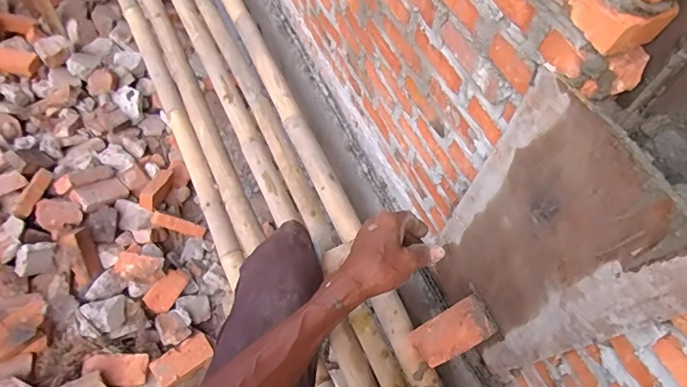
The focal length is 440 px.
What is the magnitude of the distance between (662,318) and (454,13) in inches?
19.09

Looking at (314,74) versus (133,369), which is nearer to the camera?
(133,369)

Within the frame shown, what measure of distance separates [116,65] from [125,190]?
568mm

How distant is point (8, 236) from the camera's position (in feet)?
4.13

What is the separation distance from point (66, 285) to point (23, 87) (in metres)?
0.79

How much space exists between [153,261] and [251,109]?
0.52 m

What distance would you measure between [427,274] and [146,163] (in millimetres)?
1056

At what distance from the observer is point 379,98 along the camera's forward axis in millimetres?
1060

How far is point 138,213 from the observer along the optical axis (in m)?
1.41

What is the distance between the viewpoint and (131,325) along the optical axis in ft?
4.06

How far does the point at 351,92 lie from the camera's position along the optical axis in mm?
1225

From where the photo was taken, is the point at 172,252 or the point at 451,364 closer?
the point at 451,364

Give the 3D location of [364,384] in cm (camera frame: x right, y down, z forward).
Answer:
(4.4, 38.8, 89.7)

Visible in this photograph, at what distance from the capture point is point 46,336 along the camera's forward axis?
1.14 m

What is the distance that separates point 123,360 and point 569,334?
3.587 feet

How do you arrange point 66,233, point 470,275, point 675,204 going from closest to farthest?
point 675,204
point 470,275
point 66,233

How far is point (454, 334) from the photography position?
2.794ft

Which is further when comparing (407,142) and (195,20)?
(195,20)

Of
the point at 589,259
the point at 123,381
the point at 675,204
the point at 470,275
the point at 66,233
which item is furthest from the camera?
the point at 66,233

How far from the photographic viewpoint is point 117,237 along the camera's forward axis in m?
1.39

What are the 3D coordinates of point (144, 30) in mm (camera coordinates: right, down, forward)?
(-632, -520, 1409)

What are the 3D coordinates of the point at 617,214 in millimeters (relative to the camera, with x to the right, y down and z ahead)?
(313, 24, 505)

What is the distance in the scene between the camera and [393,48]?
87.9cm
